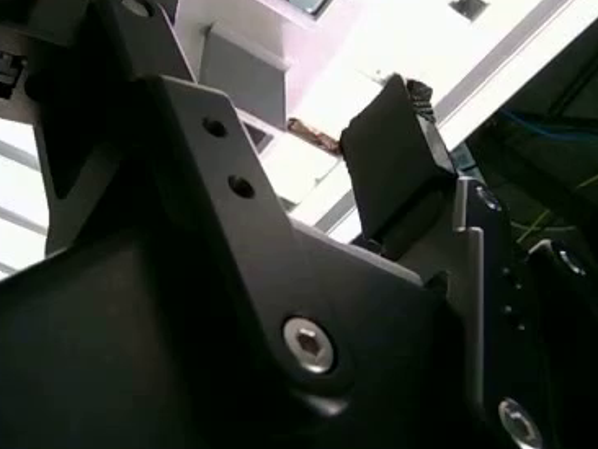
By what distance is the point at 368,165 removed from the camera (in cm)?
15.0

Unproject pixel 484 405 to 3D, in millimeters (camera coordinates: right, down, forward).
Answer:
(22, 21, 81)

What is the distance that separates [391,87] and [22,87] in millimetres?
88

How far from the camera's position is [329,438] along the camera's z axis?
2.88 inches

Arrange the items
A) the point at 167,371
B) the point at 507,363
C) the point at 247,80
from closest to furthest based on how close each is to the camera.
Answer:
the point at 167,371, the point at 507,363, the point at 247,80

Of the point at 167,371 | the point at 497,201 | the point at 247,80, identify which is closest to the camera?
the point at 167,371

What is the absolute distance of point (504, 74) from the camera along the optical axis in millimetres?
258

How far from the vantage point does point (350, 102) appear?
0.268 meters

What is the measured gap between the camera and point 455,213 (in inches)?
4.81

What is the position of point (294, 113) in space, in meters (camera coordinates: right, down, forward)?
(-0.002, -0.046, 0.269)

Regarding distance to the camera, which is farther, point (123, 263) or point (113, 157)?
point (113, 157)

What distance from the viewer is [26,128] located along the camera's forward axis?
0.873 ft

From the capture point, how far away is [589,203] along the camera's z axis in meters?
1.421

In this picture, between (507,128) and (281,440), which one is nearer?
(281,440)

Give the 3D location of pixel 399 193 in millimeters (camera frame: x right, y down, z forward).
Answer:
(20, -7, 137)

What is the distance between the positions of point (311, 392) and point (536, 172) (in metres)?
1.364

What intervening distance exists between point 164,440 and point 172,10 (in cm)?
8.8

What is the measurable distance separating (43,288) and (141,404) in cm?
1.6

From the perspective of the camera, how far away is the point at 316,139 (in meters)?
0.283

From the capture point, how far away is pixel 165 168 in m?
0.084

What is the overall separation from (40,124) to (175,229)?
4.8cm

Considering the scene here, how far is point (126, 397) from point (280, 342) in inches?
0.65

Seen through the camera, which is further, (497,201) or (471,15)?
(471,15)
